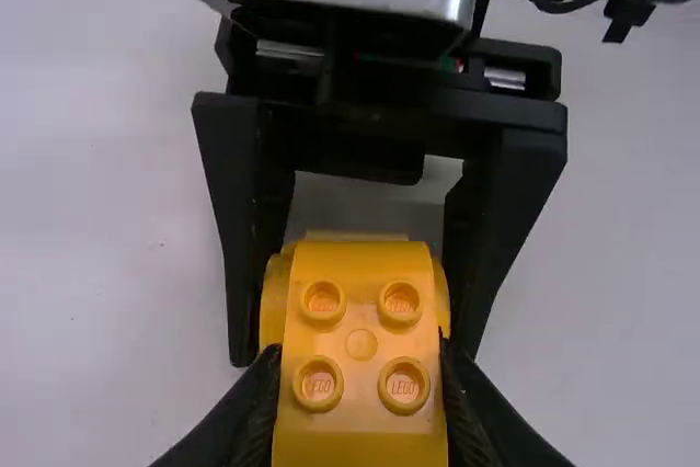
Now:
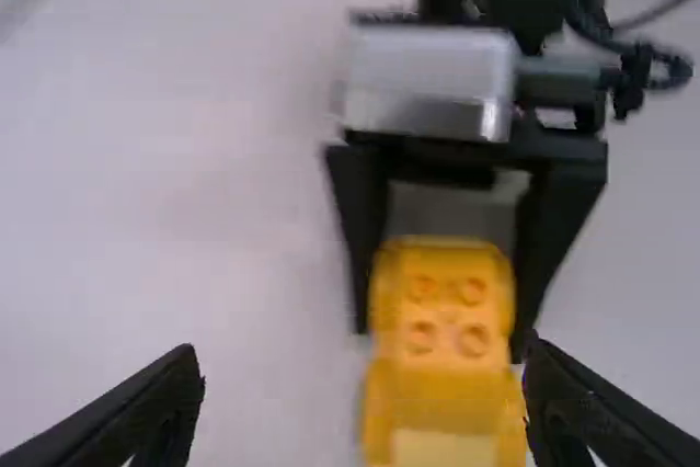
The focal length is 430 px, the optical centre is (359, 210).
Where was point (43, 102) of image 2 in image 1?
out of view
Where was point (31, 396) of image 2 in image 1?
out of view
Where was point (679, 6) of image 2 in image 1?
[581, 8]
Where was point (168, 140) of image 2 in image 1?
out of view
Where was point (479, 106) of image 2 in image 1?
moved
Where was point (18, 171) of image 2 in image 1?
out of view
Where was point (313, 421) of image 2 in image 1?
out of view
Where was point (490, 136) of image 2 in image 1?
moved
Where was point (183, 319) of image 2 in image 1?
out of view
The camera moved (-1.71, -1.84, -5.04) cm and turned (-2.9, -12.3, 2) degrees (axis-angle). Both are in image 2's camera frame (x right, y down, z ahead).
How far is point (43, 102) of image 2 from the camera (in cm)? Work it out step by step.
In image 1: out of view, so can't triangulate
Depth ≈ 34.4 cm
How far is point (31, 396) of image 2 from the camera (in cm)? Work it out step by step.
In image 1: out of view, so can't triangulate
Depth ≈ 20.8 cm
